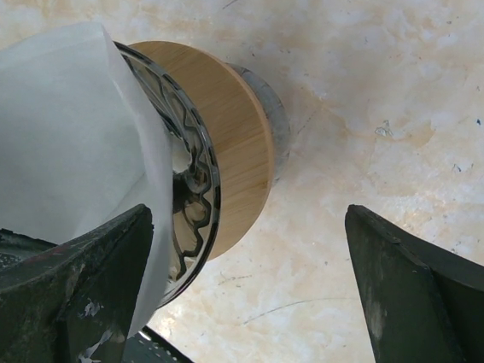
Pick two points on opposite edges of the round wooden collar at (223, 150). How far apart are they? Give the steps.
Physical size ~ 9.4 cm
Endpoints: (184, 45), (252, 225)
Apparent size = sqrt((252 - 184)**2 + (225 - 45)**2) = 192 px
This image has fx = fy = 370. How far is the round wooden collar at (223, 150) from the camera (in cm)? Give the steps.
Depth = focal length * physical size / apparent size = 370 * 9.4 / 192 = 18.1 cm
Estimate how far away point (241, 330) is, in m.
0.320
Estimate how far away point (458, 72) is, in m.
0.248
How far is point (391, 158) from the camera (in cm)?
26.7
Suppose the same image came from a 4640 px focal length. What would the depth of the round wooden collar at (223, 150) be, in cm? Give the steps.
Depth = focal length * physical size / apparent size = 4640 * 9.4 / 192 = 227.2 cm
